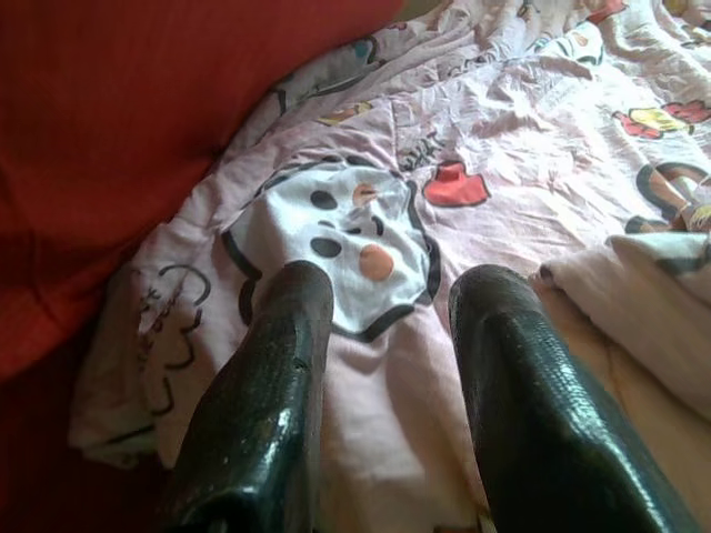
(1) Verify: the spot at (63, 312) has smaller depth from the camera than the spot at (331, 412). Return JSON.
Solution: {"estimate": false}
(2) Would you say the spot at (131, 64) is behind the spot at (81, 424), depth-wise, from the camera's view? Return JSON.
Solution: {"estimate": false}
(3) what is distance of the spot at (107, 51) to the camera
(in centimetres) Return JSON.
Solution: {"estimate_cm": 24.3}
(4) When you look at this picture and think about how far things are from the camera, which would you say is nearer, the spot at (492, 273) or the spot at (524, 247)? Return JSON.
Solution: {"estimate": "spot at (492, 273)"}
